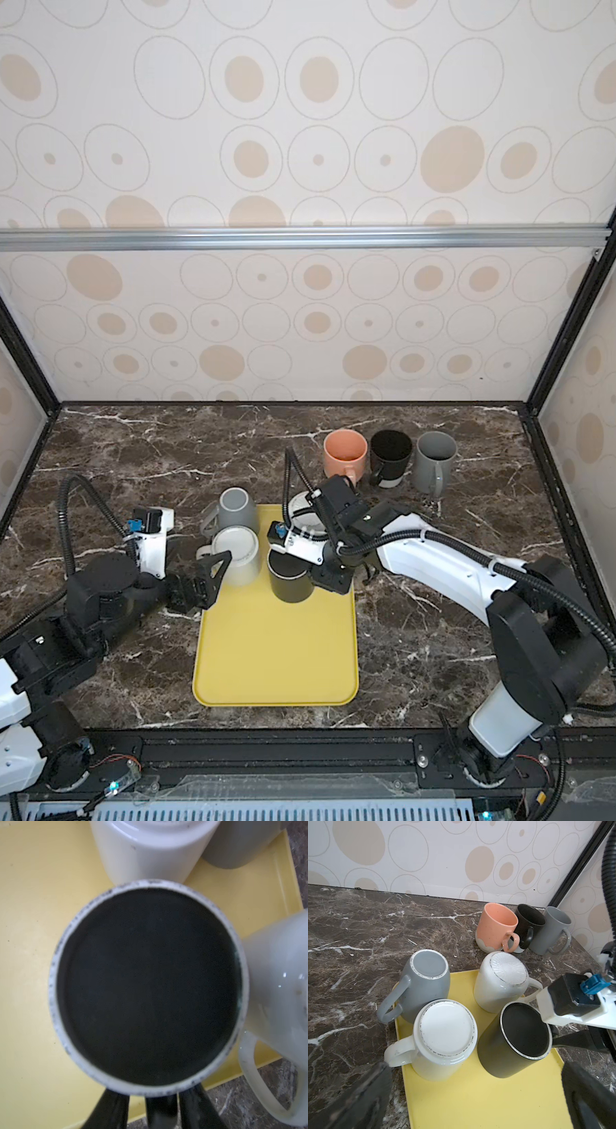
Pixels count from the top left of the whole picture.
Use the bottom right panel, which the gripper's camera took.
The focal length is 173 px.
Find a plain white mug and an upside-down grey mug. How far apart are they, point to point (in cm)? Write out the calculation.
Plain white mug: pixel (443, 1034), depth ≈ 20.9 cm
Upside-down grey mug: pixel (428, 978), depth ≈ 22.5 cm
Difference in the image plane ≈ 6.7 cm
Depth difference = 22.5 − 20.9 = 1.6 cm
Total distance = √(difference in the image plane² + depth difference²) = √(6.7² + 1.6²) = 6.9 cm
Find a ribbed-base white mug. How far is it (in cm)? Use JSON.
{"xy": [504, 980], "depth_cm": 28.8}
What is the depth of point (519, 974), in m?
0.309
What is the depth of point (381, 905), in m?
0.438
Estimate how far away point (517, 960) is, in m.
0.332
